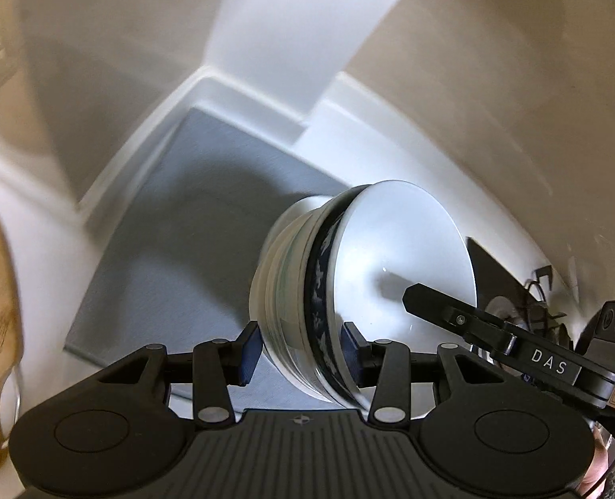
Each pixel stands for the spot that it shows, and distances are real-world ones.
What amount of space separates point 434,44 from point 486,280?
420mm

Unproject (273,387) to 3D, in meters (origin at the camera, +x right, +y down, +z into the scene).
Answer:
(-0.032, 0.131, 0.264)

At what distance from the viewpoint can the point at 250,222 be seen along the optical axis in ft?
1.008

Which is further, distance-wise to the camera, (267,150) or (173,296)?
(267,150)

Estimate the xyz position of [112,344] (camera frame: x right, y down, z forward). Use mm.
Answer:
(-173, 82, 214)

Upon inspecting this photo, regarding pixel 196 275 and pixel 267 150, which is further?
pixel 267 150

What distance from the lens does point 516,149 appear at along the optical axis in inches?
15.79

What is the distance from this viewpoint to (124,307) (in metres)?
0.228

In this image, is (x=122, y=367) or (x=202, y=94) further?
(x=202, y=94)

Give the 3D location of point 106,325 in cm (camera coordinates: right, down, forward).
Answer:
(-17.8, 6.6, 21.6)

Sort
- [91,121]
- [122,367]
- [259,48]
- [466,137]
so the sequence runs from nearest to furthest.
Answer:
[122,367]
[91,121]
[259,48]
[466,137]

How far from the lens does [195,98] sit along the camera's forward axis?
0.976 ft

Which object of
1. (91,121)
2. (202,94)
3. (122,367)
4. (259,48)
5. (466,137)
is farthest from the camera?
(466,137)

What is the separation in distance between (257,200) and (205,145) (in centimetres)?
8.8

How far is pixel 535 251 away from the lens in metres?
0.578

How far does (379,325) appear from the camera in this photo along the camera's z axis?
19.1cm

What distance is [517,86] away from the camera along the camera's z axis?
12.14 inches

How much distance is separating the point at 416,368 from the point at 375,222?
0.097m

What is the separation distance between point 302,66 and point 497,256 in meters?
0.528

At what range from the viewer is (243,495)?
0.036m

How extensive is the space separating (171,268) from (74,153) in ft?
0.459

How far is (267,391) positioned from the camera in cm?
26.0

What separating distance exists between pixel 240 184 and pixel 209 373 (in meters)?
0.262
